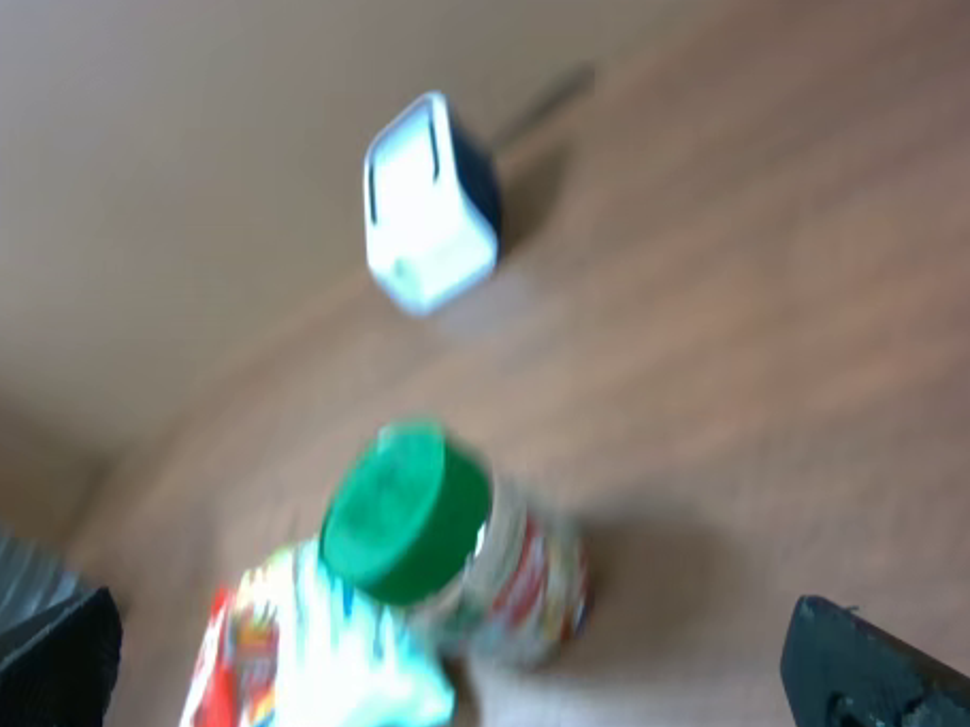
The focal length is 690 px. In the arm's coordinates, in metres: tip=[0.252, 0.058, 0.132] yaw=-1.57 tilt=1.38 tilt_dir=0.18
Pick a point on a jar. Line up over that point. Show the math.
Jar: at (442, 538)
Where the gripper would land: below the image
Error right in the image ≈ -0.065 m
Error up in the image ≈ 0.085 m
Image right, in the arm's axes = (cos(yaw), sin(yaw)) = (cos(-1.57), sin(-1.57)) = (0.001, -1.000)
Image up, in the arm's axes = (-sin(yaw), cos(yaw)) = (1.000, 0.001)
Move = error right · image right + error up · image up = -0.065 · (0.001, -1.000) + 0.085 · (1.000, 0.001) = (0.085, 0.065) m
New position = tip + move = (0.252, 0.058) + (0.085, 0.065) = (0.337, 0.123) m
Distance to move = √(0.085² + 0.065²) = 0.107 m
Lined up before the move (within 0.02 m)? 0.107 ≥ 0.02, so no
